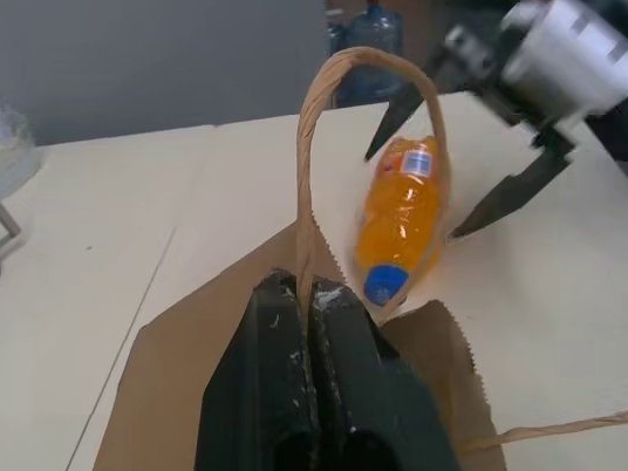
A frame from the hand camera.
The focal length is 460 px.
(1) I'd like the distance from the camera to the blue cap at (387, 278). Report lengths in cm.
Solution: 30.4cm.
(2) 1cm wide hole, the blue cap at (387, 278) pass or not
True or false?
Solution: False.
